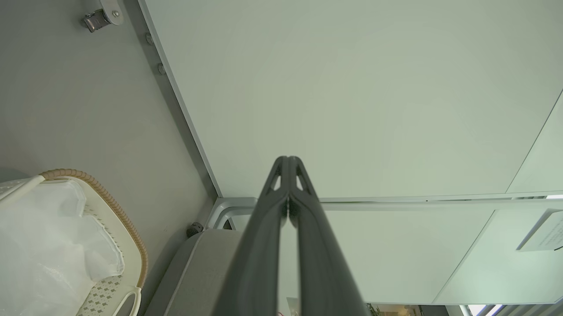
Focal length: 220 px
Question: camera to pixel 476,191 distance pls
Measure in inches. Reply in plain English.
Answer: The camera is separated from pixel 476,191 by 30.3 in.

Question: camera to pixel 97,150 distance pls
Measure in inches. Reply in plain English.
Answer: The camera is separated from pixel 97,150 by 19.0 in.

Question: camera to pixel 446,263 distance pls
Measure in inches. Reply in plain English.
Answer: The camera is separated from pixel 446,263 by 40.7 in.

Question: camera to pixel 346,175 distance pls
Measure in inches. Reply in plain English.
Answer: The camera is separated from pixel 346,175 by 31.5 in.

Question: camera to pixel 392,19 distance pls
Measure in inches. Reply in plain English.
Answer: The camera is separated from pixel 392,19 by 19.4 in.

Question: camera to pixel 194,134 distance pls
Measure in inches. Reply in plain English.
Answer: The camera is separated from pixel 194,134 by 29.7 in.

